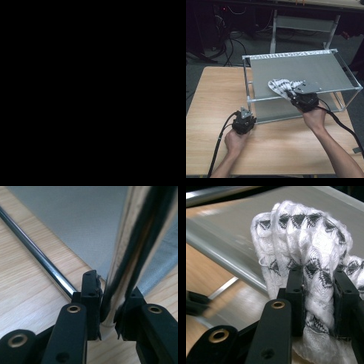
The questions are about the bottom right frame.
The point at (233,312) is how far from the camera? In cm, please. 30.7
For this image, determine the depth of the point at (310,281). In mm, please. 91
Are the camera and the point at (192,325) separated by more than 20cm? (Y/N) Y
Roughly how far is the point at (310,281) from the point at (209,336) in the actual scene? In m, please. 0.055
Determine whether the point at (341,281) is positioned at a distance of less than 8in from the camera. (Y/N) Y
